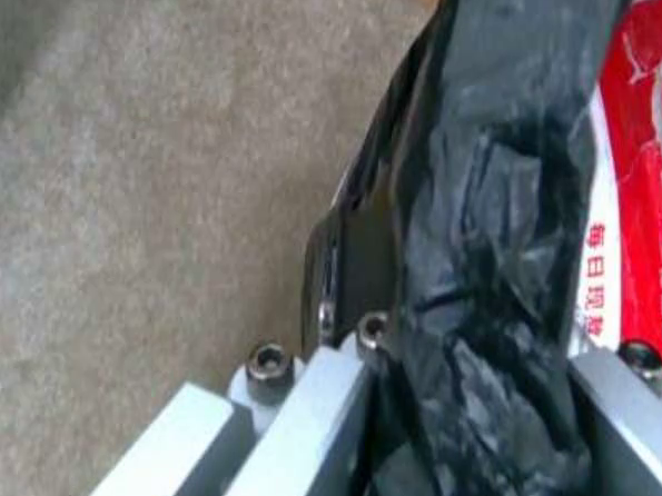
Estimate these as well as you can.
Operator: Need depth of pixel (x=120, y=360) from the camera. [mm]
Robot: 467 mm
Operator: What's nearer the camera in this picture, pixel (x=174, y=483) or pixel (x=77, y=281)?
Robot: pixel (x=174, y=483)
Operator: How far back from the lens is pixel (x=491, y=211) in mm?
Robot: 77 mm
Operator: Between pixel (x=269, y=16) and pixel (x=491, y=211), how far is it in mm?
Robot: 525 mm
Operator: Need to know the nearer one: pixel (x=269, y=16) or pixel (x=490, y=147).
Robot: pixel (x=490, y=147)
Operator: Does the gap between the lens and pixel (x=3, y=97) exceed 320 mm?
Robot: yes
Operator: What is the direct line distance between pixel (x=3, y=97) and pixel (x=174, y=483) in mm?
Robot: 517 mm
